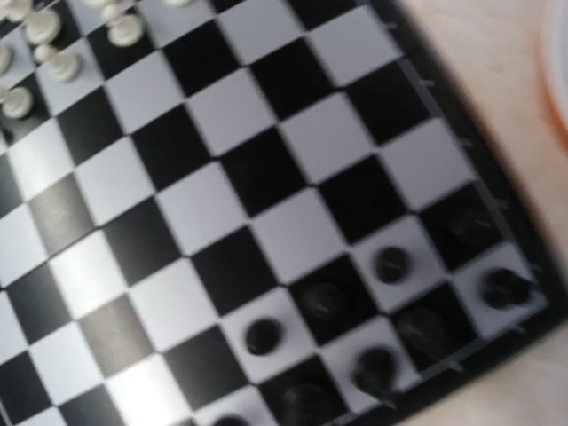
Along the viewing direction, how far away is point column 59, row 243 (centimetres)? 20.4
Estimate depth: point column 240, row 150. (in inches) 7.8
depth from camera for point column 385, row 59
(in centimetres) 19.7
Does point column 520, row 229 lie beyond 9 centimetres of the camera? Yep.
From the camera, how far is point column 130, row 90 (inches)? 8.2
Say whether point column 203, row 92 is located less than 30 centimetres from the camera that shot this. Yep.
